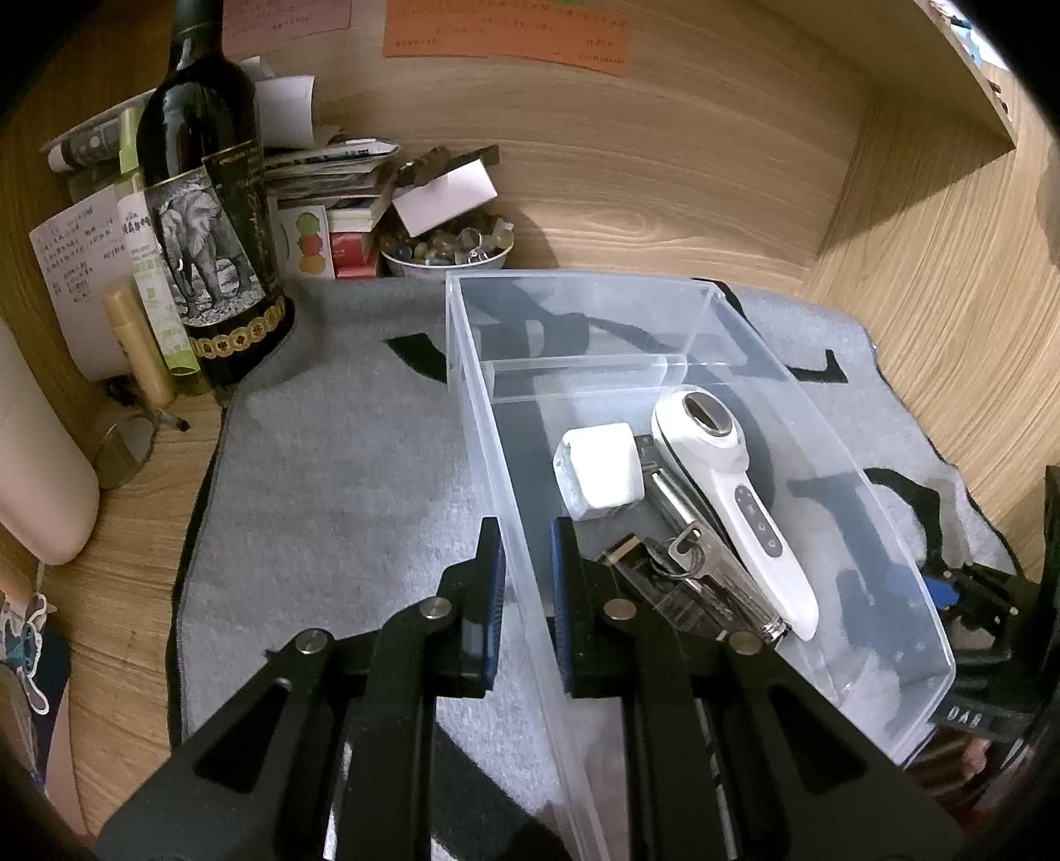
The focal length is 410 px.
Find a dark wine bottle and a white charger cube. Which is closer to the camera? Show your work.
Dark wine bottle: at (212, 218), depth ~ 12.8 cm
White charger cube: at (599, 470), depth ~ 16.7 cm
Depths: 12.8 < 16.7
Closer to the camera: dark wine bottle
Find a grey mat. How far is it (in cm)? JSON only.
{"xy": [331, 463], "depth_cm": 19.2}
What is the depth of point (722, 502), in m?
0.179
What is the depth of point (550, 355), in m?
0.232
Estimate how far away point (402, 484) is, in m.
0.190
